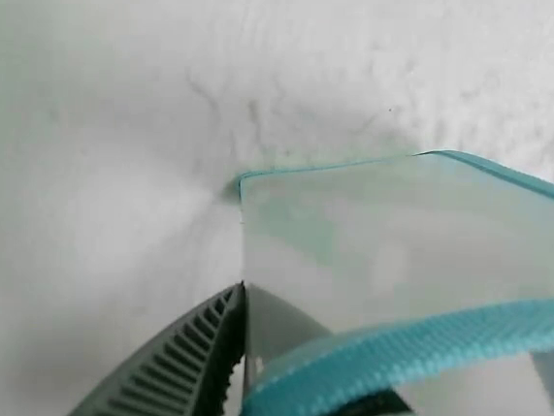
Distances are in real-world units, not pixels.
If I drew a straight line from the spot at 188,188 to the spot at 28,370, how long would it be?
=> 15.1 cm
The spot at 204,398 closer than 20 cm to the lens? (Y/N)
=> Y
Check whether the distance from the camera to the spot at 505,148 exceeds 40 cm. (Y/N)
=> N
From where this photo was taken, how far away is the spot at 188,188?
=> 26.6 cm
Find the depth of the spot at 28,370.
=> 27.1 cm
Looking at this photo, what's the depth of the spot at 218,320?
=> 11.6 cm
